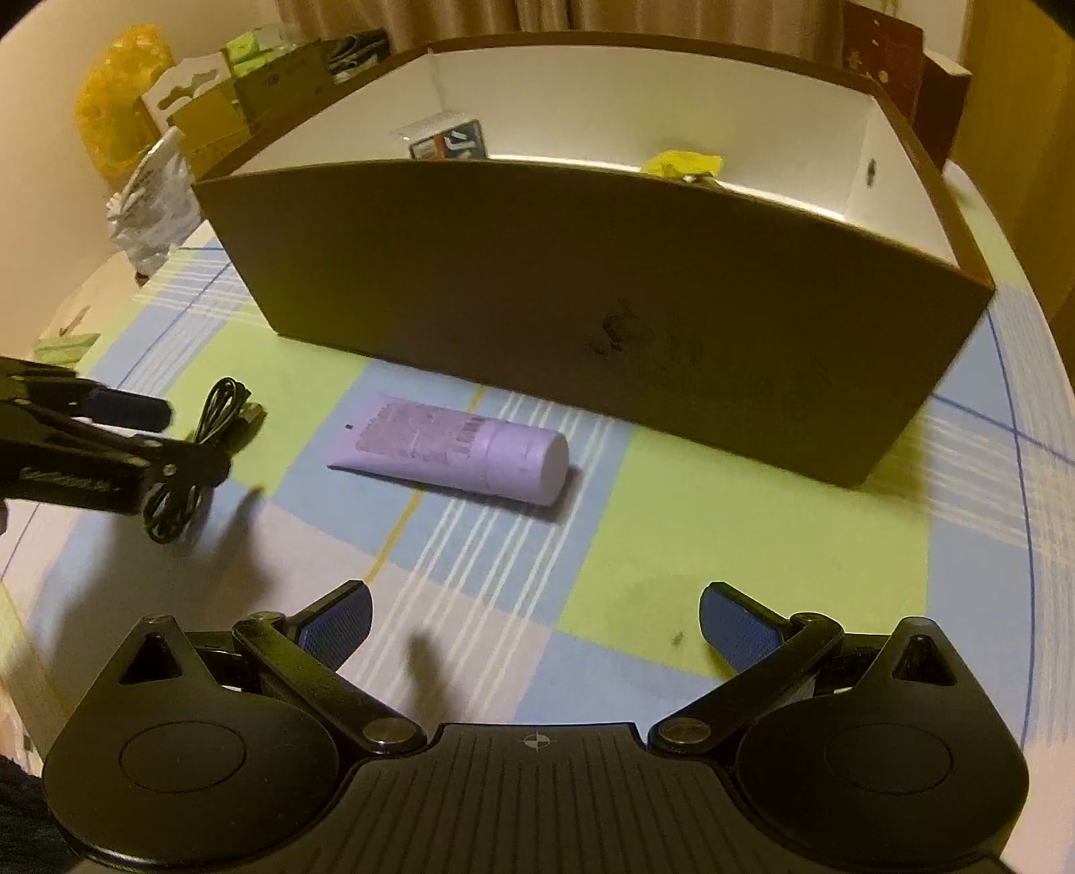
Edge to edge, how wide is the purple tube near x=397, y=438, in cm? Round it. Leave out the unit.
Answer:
3
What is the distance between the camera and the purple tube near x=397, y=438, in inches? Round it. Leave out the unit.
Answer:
8
